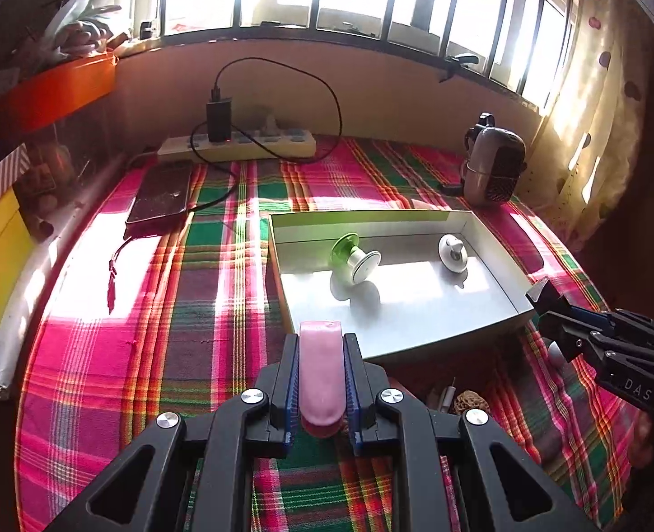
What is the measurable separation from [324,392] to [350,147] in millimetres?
479

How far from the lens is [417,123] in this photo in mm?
537

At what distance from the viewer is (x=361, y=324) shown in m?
0.214

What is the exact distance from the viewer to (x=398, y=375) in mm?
187

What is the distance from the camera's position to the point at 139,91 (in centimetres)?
35.5

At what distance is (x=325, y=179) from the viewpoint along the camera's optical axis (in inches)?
14.95

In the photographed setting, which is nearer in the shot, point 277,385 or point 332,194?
point 277,385

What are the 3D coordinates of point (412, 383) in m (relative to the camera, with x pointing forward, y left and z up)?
(0.183, -0.062, -0.085)

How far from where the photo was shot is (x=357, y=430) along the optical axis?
0.066 metres

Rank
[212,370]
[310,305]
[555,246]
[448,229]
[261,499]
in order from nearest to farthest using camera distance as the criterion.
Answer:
[261,499]
[212,370]
[310,305]
[448,229]
[555,246]

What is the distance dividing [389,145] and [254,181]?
326 millimetres

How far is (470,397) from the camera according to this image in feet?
0.504

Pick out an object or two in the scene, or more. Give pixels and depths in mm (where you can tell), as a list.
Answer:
- phone [161, 195]: 287 mm
- white box [431, 343]: 168 mm
- orange bin [62, 91]

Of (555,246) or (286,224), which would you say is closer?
(286,224)

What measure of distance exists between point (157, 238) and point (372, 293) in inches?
8.70

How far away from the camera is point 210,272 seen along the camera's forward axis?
23.2 centimetres

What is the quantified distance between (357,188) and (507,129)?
555 mm

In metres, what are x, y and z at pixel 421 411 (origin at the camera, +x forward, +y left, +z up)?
(0.068, -0.027, -0.041)
